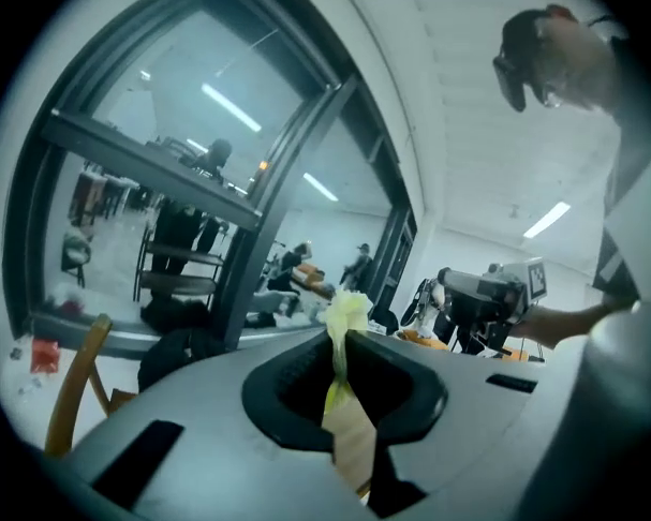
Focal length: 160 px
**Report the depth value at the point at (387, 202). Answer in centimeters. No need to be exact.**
204 centimeters.

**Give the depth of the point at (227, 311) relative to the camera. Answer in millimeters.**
629 millimeters.

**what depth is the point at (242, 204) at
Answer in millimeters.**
549 millimeters.

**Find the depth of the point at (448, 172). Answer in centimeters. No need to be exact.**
187 centimeters.

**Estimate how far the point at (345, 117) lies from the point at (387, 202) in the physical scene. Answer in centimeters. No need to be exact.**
129 centimeters.

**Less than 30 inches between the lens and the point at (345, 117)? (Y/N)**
N.

